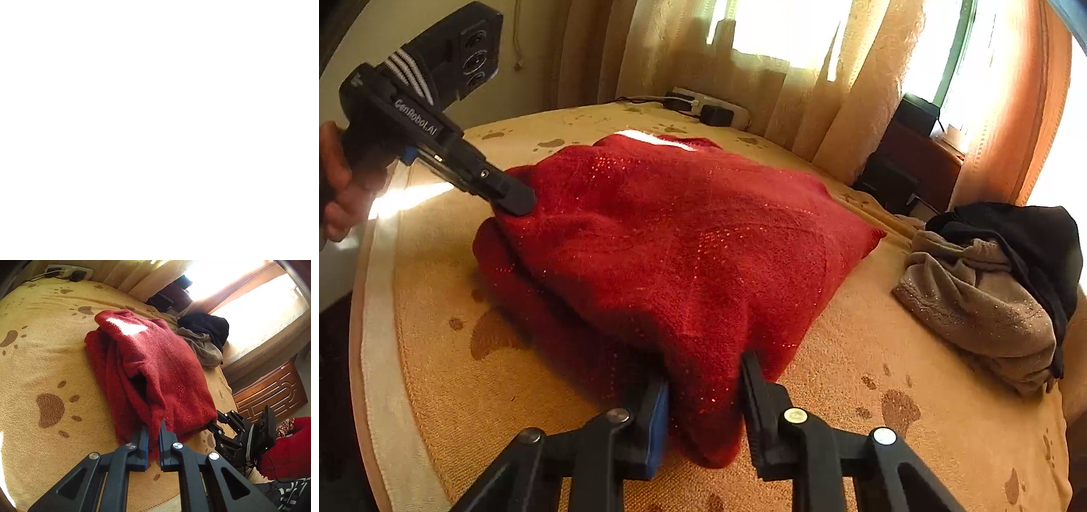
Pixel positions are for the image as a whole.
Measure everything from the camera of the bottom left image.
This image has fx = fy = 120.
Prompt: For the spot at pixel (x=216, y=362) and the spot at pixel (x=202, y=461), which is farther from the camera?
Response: spot at pixel (x=216, y=362)

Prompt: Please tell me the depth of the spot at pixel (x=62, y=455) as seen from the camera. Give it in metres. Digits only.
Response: 0.085

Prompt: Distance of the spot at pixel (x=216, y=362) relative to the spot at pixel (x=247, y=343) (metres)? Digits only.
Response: 0.436

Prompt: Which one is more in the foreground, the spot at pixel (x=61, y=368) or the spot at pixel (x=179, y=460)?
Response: spot at pixel (x=179, y=460)

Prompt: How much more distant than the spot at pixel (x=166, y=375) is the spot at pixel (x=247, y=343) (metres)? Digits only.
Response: 0.419

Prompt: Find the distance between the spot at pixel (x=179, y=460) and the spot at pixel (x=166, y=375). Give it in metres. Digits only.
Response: 0.112

